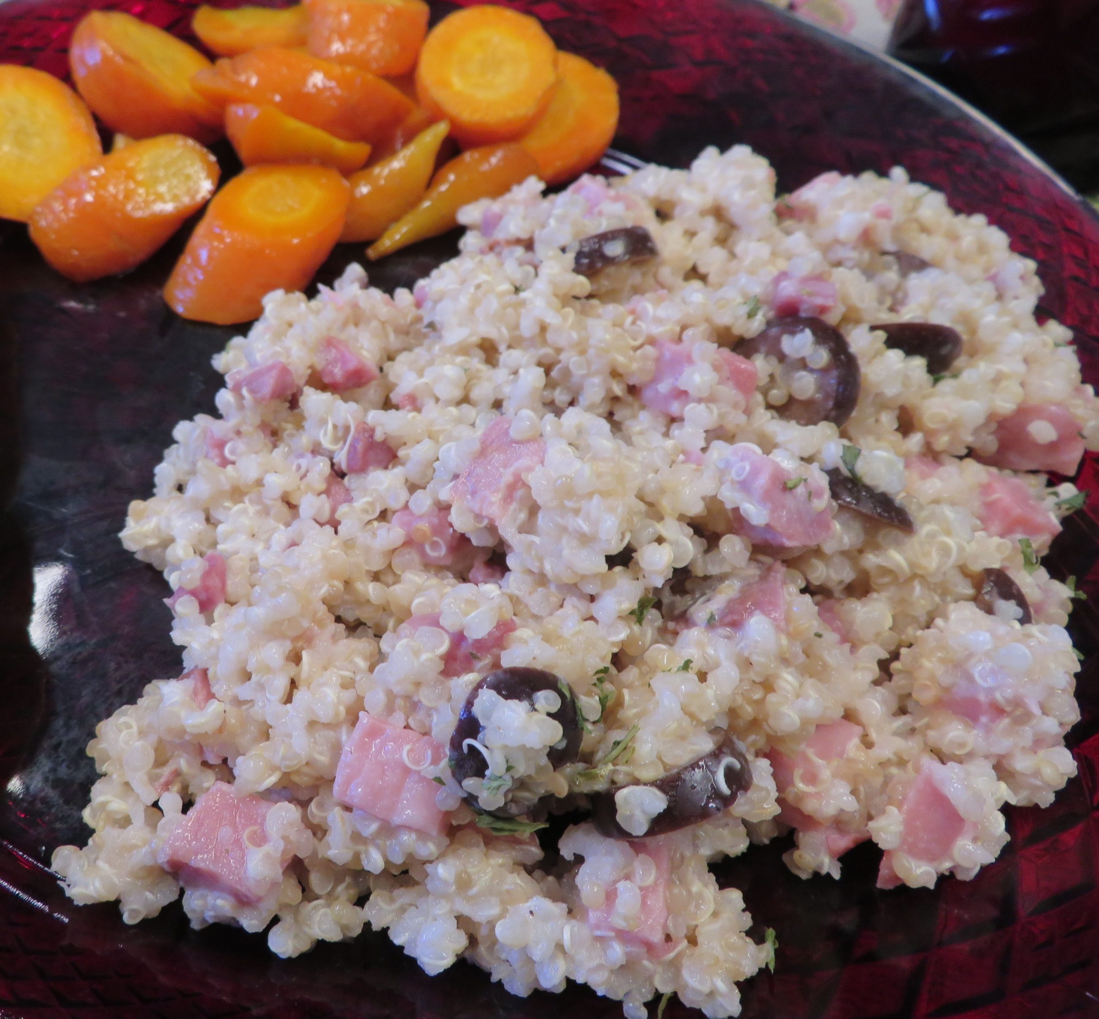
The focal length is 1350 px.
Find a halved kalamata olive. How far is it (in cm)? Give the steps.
Pixel: (683, 794)
Endpoints: (596, 828), (751, 766)
Size in pixels = √((751 - 596)² + (828 - 766)²) = 167 px
Physical size ≈ 2.0 cm
Depth = focal length × physical size / size in pixels = 1350 × 2.0 / 167 = 16.2 cm
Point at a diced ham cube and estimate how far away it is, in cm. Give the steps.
Pixel: (221, 844)
Endpoints: (219, 782), (223, 892)
Size in pixels = √((223 - 219)² + (892 - 782)²) = 110 px
Physical size ≈ 1.4 cm
Depth = focal length × physical size / size in pixels = 1350 × 1.4 / 110 = 17.2 cm
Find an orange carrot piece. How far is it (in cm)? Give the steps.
Pixel: (308, 93)
Endpoints: (195, 75), (409, 112)
Size in pixels = √((409 - 195)² + (112 - 75)²) = 217 px
Physical size ≈ 3.9 cm
Depth = focal length × physical size / size in pixels = 1350 × 3.9 / 217 = 24.3 cm
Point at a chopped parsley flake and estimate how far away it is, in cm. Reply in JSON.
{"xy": [508, 825], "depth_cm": 16.7}
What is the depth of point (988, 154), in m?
0.26
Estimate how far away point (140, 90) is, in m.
0.24
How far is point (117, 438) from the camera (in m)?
0.22
